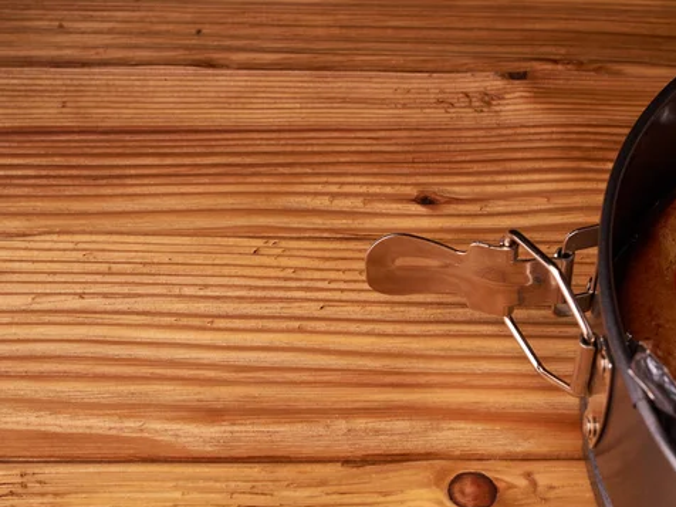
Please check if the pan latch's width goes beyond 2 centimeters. Yes.
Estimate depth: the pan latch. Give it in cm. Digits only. 45.5
